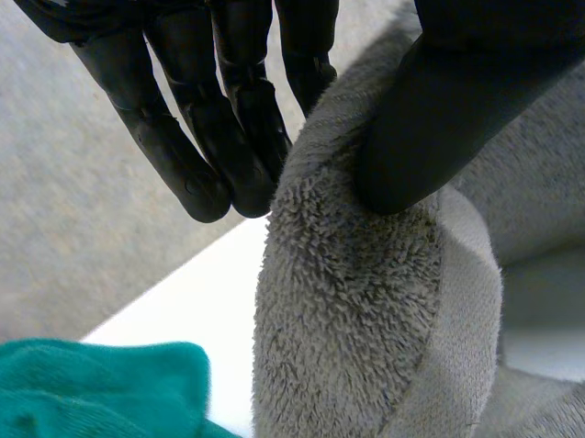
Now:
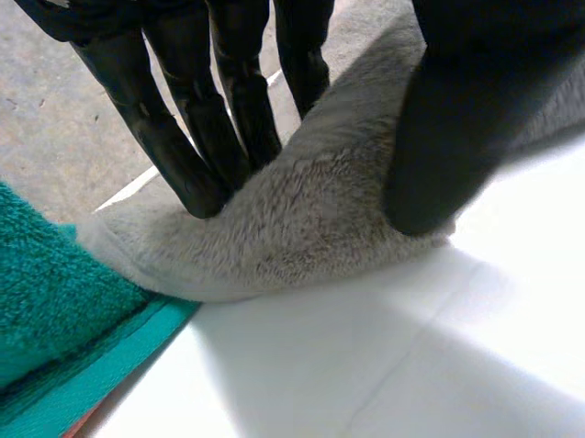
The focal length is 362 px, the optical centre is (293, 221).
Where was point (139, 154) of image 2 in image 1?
[166, 256]
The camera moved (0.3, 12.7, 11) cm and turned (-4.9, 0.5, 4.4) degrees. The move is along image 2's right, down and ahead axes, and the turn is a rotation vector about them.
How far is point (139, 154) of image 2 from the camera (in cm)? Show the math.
Same point in image 1: (166, 256)
Lens distortion: small
Without the rotation = (166, 256) rotated by (4.9, -0.5, -4.4) degrees = (165, 235)
Shift in y = 235 - 154 = 81 px
Pixels from centre = 235 - 221 = 14 px
Depth = (focal length * move down - pixels from centre * move ahead) / shift = (362 * 12.7 - 14 * 11) / 81 = (4597.4 - 154) / 81 = 4443.4 / 81 = 54.9 cm
